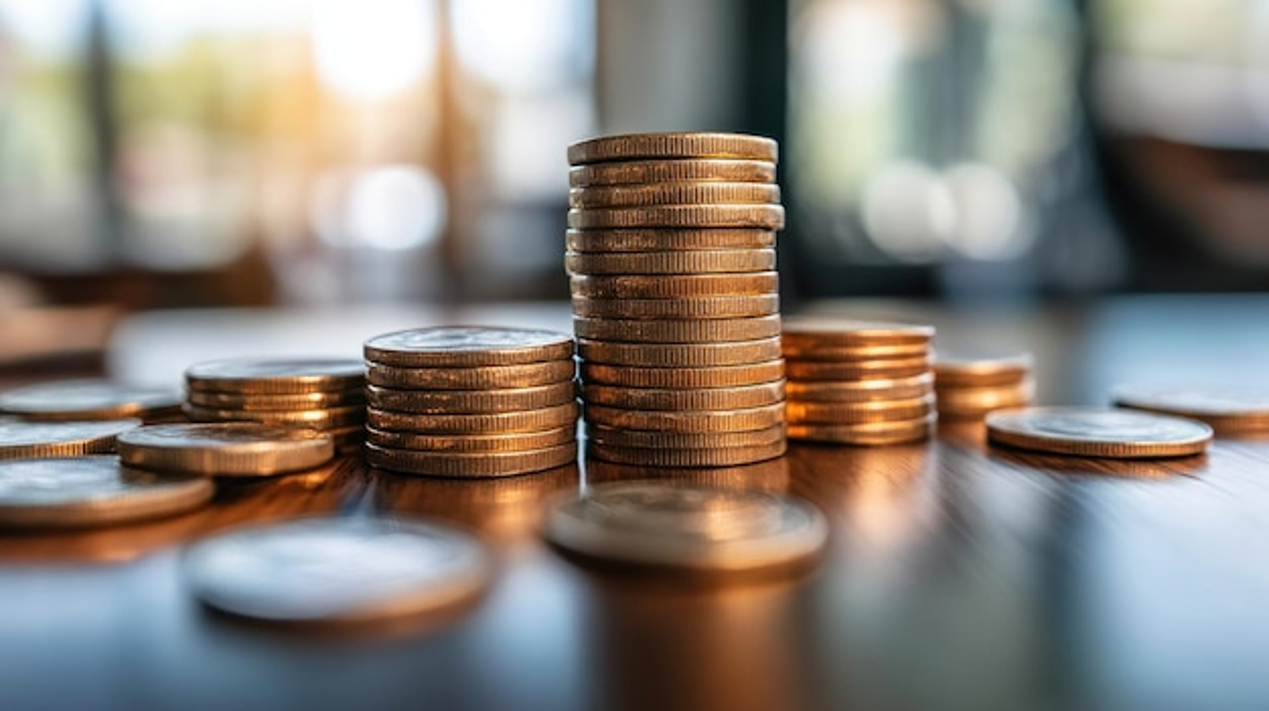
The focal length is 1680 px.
Find out if the gold coin near (1097,432) is farther than 40 cm from the camera
Write 1 for yes and 0 for no.
0

Quick one: depth of the point at (420,460)?
Somewhere near 17.9 cm.

How far would I have to move to get from the gold coin near (1097,432) to the point at (341,600) in a straight line?
approx 9.9 cm

how far between the point at (738,150) and the coin near (337,570)
My estimate is 7.1 cm.

Is the stacked coin near (676,296) nearer the camera than the coin near (337,570), or is it the reverse?
the coin

